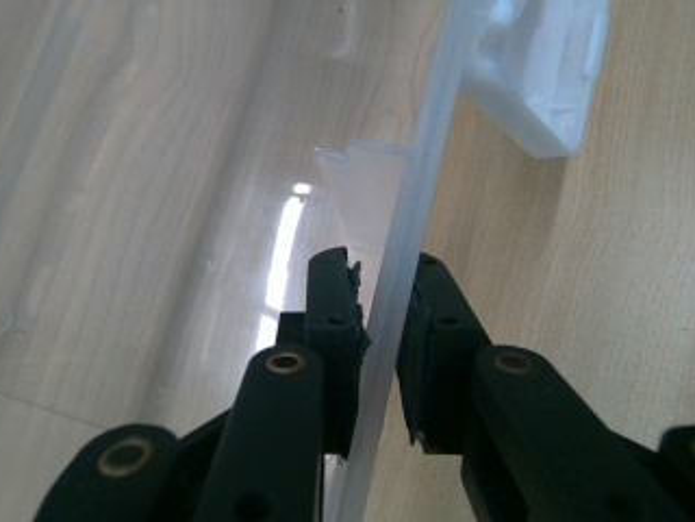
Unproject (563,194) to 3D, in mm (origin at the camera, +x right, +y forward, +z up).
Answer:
(81, 180, 25)

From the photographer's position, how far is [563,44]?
136mm

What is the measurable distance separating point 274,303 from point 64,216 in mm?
99

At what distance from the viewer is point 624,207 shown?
0.584 ft

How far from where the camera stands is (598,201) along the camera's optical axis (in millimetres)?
179

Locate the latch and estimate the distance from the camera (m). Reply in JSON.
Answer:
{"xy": [541, 75], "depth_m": 0.132}

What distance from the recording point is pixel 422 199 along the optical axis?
8.3cm

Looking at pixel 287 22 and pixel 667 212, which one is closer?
pixel 667 212

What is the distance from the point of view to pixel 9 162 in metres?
0.199

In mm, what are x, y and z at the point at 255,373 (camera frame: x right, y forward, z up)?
(-14, 70, -17)

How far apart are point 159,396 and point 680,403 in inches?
7.31

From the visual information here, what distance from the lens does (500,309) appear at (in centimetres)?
17.4

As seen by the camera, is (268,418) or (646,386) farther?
(646,386)

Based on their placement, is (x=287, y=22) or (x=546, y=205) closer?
(x=546, y=205)

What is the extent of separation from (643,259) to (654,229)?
1.2 centimetres

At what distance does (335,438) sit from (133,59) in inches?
7.71

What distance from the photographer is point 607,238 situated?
6.94 inches

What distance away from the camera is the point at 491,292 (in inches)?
6.92
